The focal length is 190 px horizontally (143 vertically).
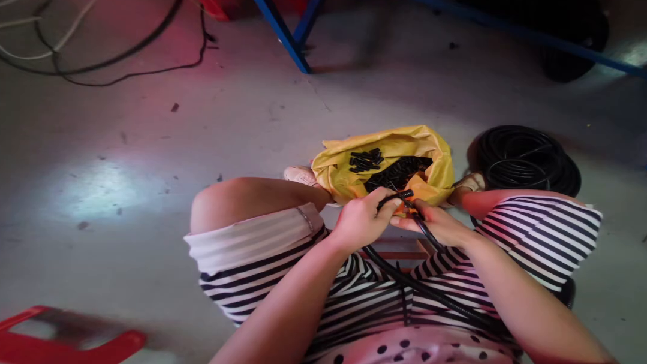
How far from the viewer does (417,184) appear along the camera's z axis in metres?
0.512

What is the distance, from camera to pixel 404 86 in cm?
74.4

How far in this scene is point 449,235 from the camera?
222mm

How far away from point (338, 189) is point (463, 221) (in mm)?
529

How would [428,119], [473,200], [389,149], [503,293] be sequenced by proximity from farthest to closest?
[428,119]
[389,149]
[473,200]
[503,293]

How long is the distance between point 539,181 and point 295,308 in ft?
2.520

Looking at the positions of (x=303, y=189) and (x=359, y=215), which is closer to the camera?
(x=359, y=215)

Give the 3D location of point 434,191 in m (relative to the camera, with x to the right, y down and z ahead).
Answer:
(0.298, 0.037, 0.474)

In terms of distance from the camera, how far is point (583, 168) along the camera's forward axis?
1.671 feet

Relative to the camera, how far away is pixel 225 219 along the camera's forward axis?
28.6cm

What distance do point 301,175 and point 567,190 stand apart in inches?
39.77

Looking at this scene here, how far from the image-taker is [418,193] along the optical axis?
19.77 inches

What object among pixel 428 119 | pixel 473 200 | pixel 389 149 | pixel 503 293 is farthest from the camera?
pixel 428 119

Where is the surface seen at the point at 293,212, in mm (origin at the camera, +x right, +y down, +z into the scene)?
(-40, 58, 311)

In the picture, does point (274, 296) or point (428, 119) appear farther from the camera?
point (428, 119)

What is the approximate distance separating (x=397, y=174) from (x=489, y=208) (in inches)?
14.51

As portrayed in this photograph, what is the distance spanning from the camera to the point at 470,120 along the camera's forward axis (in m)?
0.662

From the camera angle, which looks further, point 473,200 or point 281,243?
point 473,200

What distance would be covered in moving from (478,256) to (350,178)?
491 mm

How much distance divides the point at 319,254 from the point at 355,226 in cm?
6.3

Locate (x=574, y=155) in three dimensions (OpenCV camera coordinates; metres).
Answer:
(1.100, -0.168, 0.523)

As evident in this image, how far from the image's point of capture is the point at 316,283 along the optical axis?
24.5cm

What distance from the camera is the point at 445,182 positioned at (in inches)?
21.07
